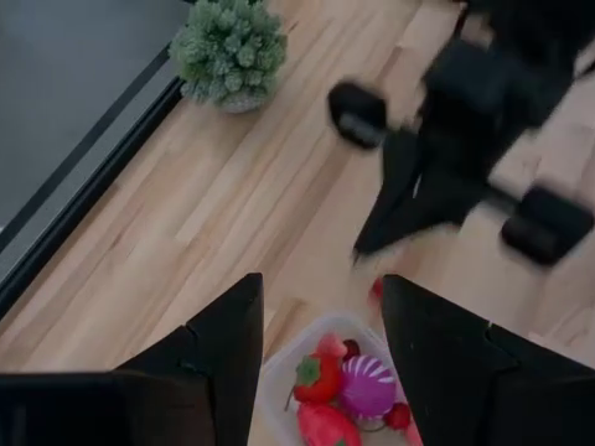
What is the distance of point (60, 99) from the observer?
6.241 feet

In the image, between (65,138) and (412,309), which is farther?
(65,138)

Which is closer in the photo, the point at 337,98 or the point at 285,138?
the point at 337,98

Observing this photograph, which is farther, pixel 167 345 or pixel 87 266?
pixel 87 266

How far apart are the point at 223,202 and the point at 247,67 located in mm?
165

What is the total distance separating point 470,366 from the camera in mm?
64

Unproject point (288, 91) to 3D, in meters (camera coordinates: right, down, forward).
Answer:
(-0.014, -0.191, 0.582)

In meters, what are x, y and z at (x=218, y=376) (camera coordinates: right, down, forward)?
(-0.012, 0.024, 0.062)

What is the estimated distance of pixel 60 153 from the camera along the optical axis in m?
1.751

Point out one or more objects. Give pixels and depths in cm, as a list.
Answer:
- tupperware [286,379]: 37.2 cm

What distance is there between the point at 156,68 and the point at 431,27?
1.661 metres

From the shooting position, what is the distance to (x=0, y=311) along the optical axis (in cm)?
46.2

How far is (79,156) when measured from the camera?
68.09 inches

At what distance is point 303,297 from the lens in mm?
440

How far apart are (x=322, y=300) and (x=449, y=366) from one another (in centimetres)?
37.1

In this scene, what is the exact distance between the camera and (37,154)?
1758mm

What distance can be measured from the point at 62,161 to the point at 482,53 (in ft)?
6.197

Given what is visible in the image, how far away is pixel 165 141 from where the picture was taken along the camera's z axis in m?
0.565
